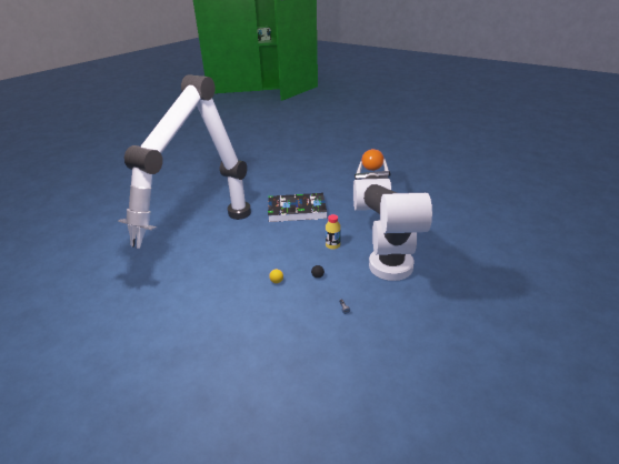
In camera coordinates, the bottle seen at (332,232) has a depth of 1.40 m.
The book seen at (297,207) is at a depth of 1.62 m.
The depth gap between the point at (121,335) and the farther point at (245,210) is 0.46 m.
The point at (8,204) is at a depth of 1.76 m.
Along the camera's viewing axis, the point at (377,167) is 1.64 m out.
With the point at (279,213) set to zero depth, the point at (505,106) sits at 0.99 m.
From the lens, the point at (48,413) is about 0.95 m away.
In the real scene, the book seen at (297,207) and the bottle seen at (332,232) are separated by 0.27 m, point to point.
